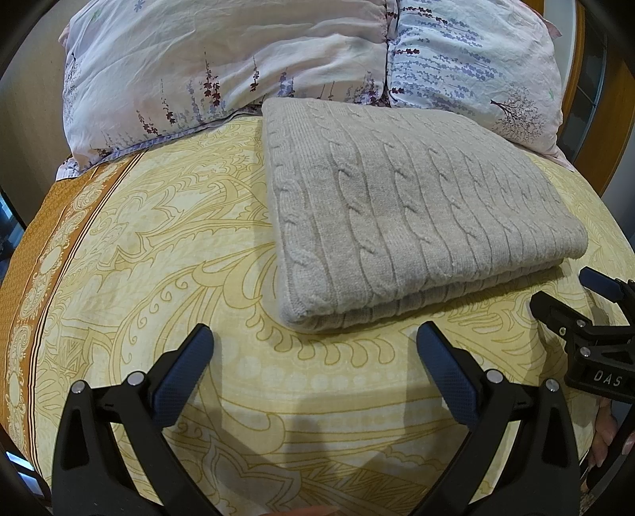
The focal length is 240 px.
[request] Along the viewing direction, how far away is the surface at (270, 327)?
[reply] 11.5 cm
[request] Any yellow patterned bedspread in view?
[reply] yes
